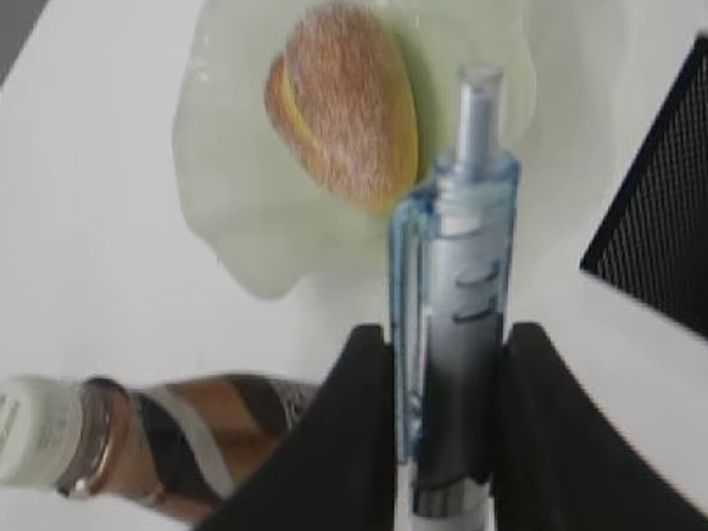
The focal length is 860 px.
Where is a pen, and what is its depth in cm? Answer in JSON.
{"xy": [453, 226], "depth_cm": 10.5}
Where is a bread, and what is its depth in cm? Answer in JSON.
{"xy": [339, 106], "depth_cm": 37.8}
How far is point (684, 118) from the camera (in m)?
0.240
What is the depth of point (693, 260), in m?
0.271
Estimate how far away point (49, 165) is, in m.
0.621
